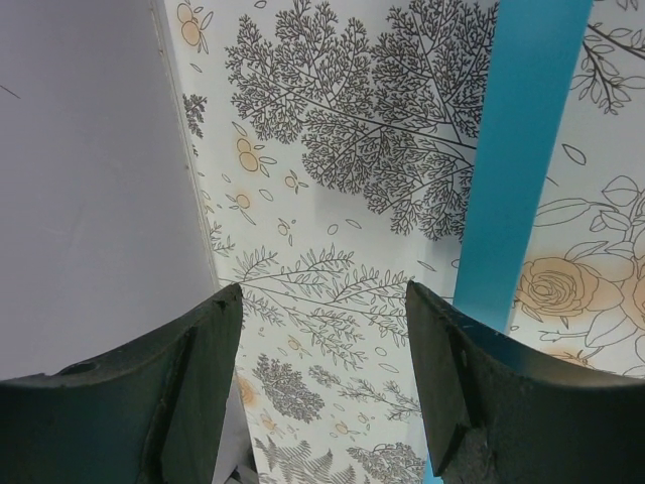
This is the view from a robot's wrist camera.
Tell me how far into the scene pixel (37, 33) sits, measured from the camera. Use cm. 18.6 centimeters
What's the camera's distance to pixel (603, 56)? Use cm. 10.7 centimeters
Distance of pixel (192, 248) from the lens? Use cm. 31.6 centimeters
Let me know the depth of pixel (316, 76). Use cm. 15.2 centimeters
